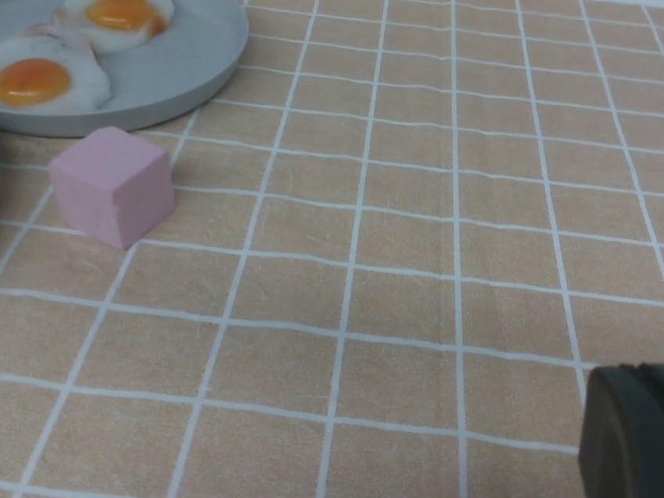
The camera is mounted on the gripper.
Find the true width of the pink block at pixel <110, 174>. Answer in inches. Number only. 2.1
